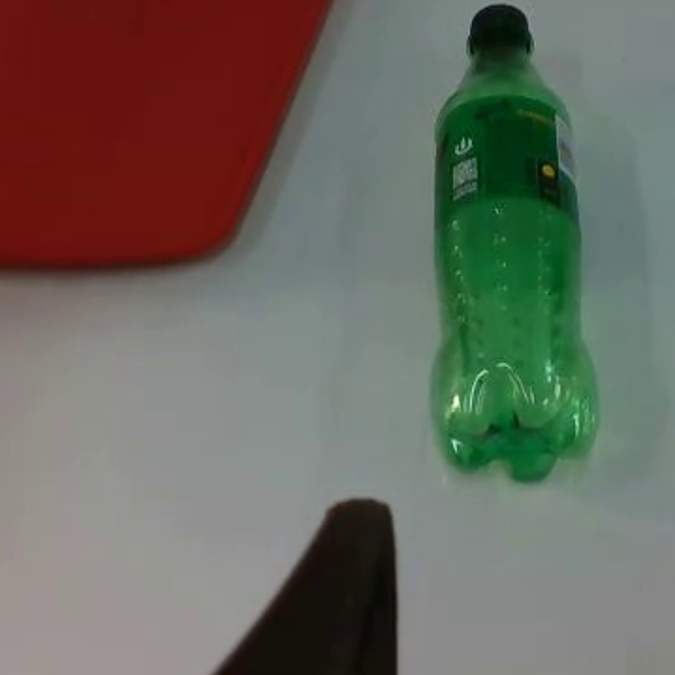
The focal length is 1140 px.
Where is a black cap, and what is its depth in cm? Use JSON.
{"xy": [497, 25], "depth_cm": 54.7}
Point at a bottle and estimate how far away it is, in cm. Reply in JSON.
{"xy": [514, 380], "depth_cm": 41.8}
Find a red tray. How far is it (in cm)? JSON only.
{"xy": [76, 53], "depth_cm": 61.4}
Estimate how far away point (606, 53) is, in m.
0.59
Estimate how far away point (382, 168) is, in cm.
54.8
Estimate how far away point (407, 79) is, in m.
0.59
